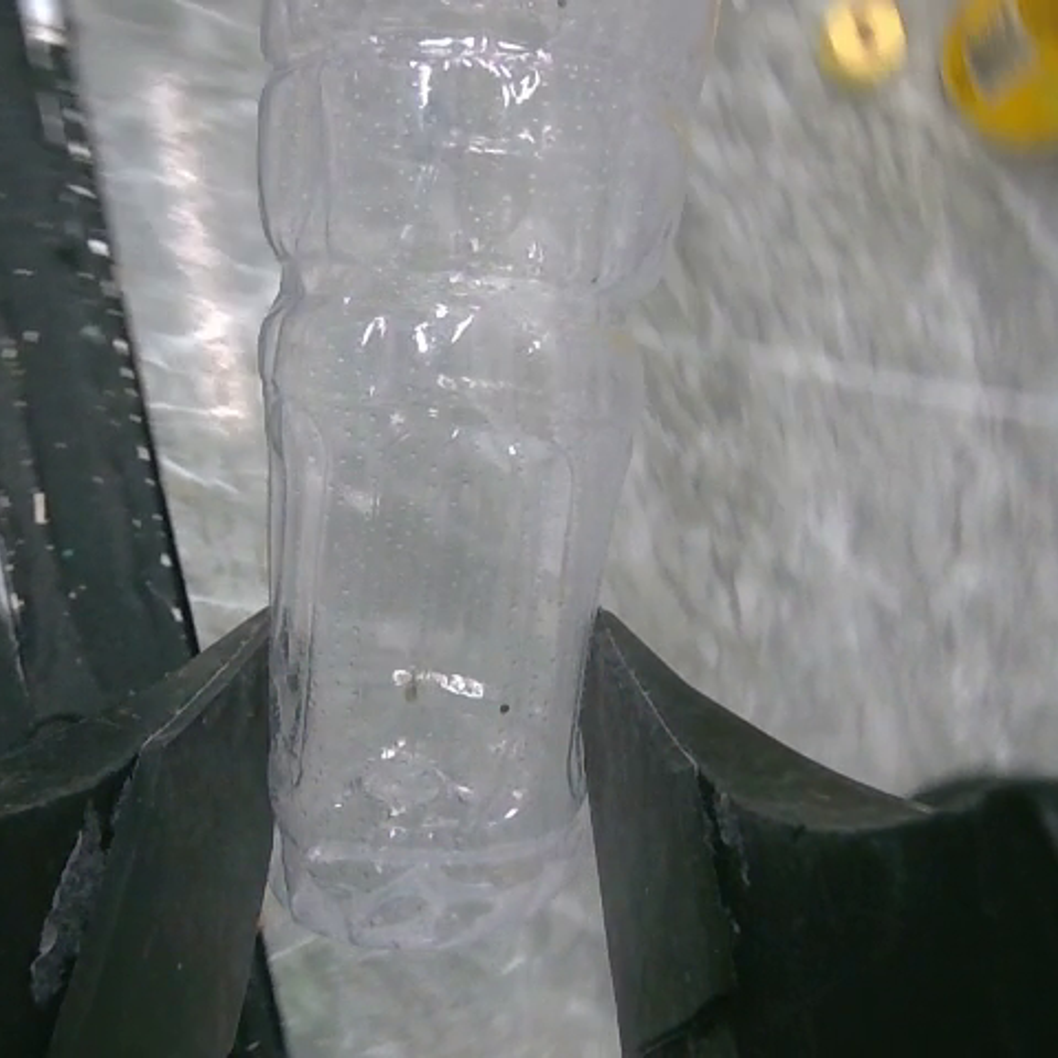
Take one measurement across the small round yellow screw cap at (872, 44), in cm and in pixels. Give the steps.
True span ~ 3.2 cm
Opposite edges: (821, 44), (907, 44)
Span in the image = 907 - 821 = 86 px
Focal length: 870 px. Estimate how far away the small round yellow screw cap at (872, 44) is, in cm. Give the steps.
Depth = focal length * true span / span in the image = 870 * 3.2 / 86 = 32.4 cm
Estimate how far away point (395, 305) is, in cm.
12.3
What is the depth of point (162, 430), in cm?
32.7
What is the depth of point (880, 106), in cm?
33.4
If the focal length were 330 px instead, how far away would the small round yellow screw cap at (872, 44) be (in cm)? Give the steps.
Depth = focal length * true span / span in the image = 330 * 3.2 / 86 = 12.3 cm
